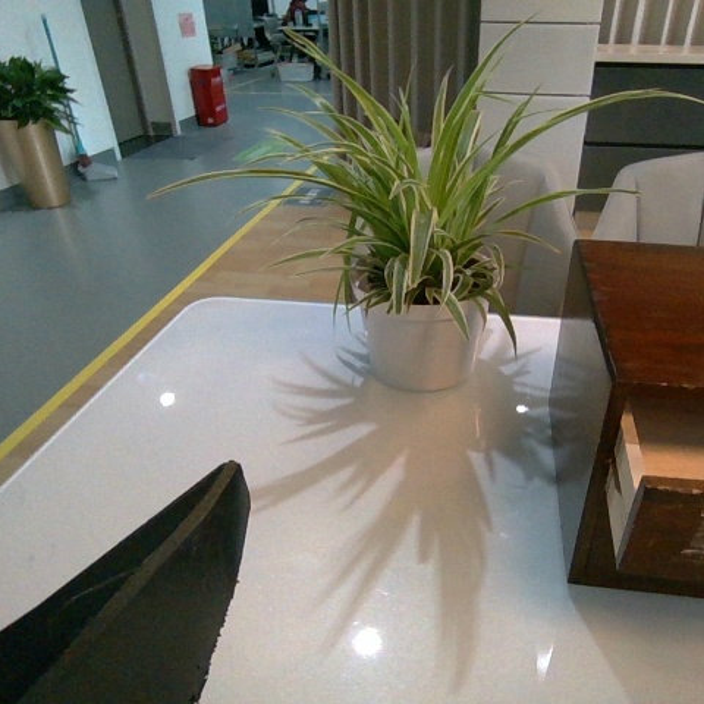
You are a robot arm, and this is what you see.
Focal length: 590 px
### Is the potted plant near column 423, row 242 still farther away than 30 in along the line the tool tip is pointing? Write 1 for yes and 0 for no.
0

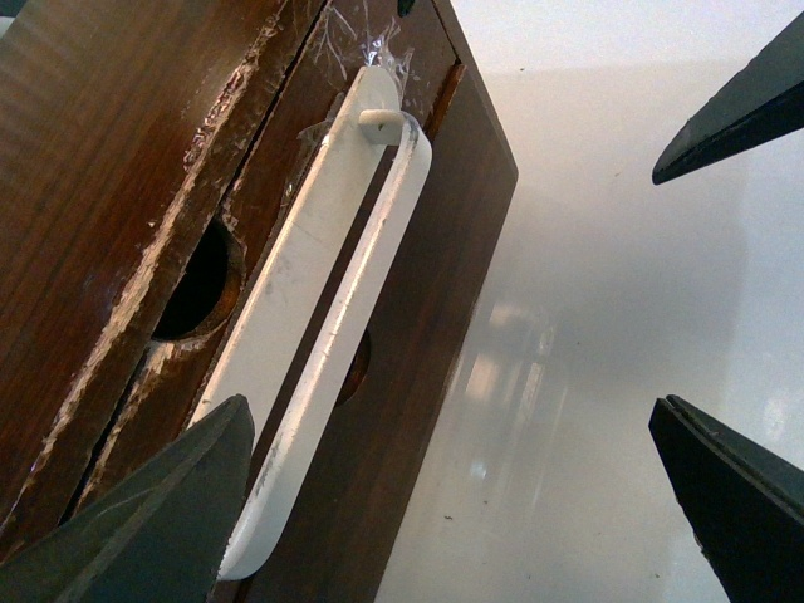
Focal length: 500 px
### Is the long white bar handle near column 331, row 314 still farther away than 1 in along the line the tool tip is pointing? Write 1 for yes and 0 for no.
1

